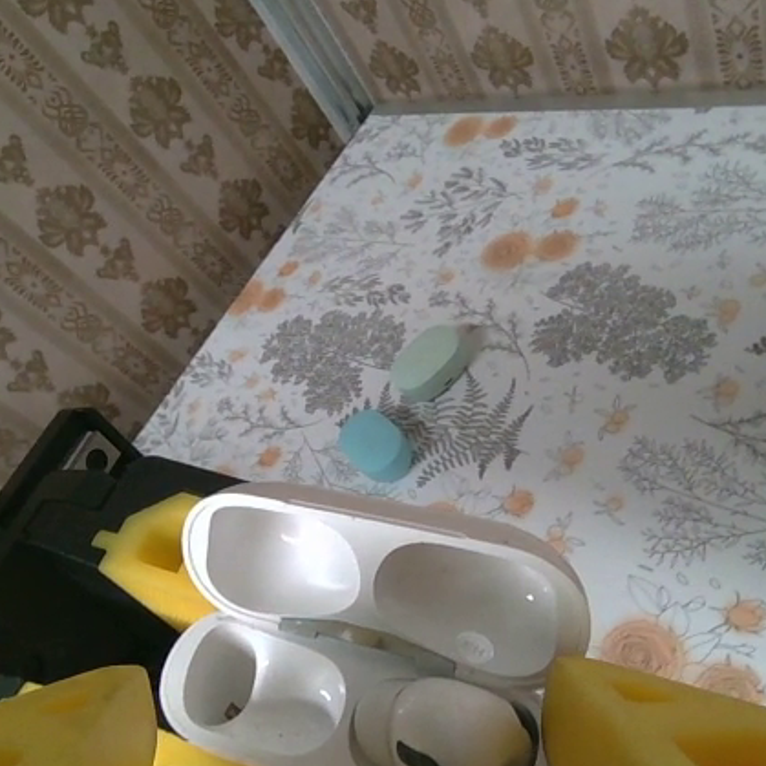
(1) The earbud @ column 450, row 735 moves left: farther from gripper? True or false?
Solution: False
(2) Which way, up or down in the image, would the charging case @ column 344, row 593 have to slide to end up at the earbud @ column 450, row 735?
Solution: Down
